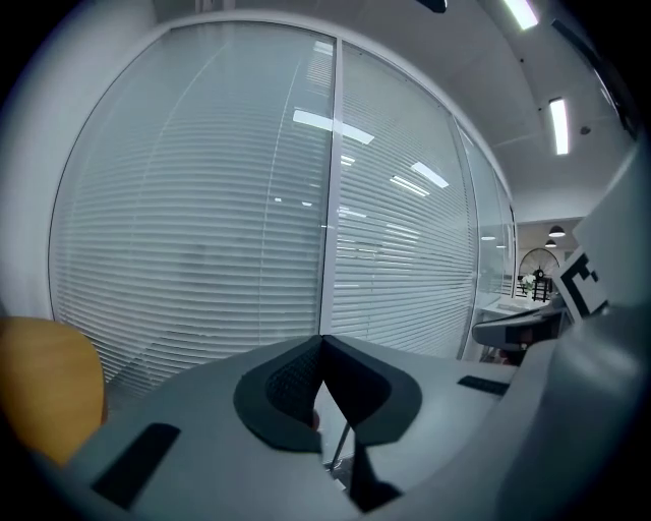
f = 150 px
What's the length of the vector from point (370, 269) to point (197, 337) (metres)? about 0.496 metres
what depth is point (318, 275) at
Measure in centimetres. about 38.7 centimetres
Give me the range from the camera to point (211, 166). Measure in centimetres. about 28.9 centimetres
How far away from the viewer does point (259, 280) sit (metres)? about 0.339 metres
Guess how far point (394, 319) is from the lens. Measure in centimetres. about 47.7 centimetres
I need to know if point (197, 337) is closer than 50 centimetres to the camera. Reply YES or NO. YES
